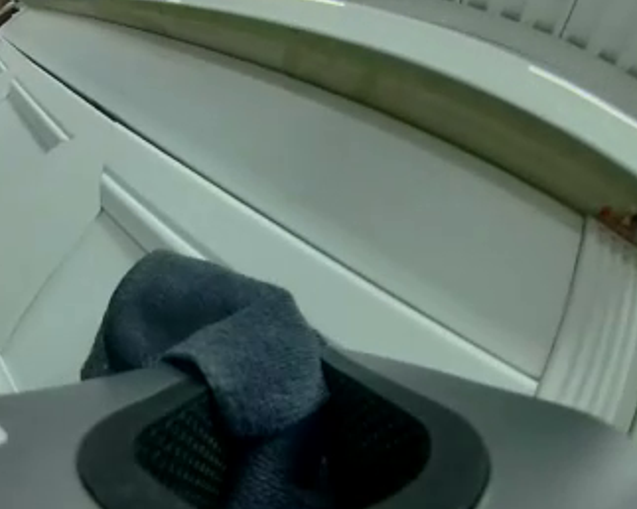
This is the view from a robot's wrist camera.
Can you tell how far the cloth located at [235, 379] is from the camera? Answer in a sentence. Looking through the camera, the cloth located at [235, 379] is about 0.081 meters away.
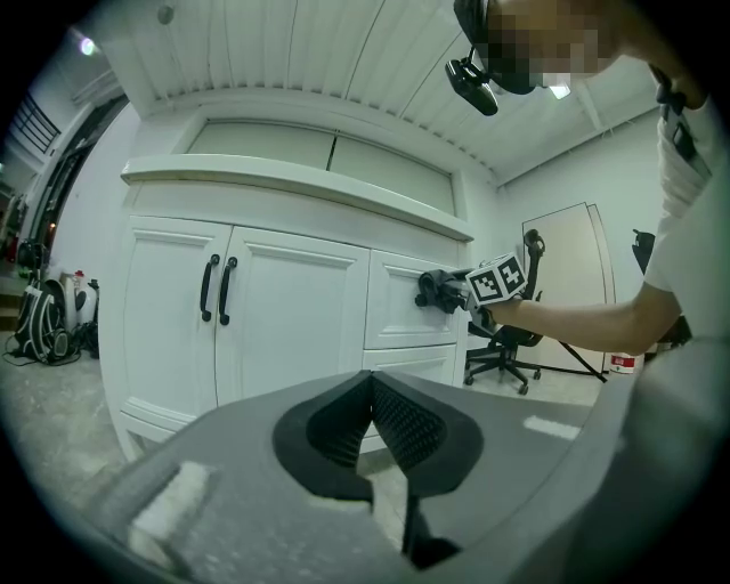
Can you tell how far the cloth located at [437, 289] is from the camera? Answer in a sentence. Looking through the camera, the cloth located at [437, 289] is about 0.390 meters away.
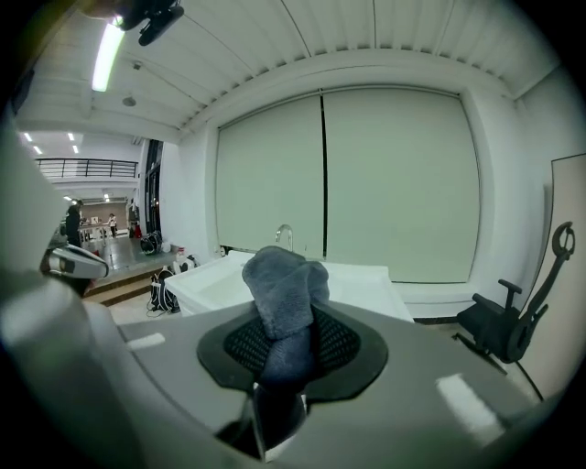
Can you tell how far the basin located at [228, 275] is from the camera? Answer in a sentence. Looking through the camera, the basin located at [228, 275] is about 0.690 meters away.
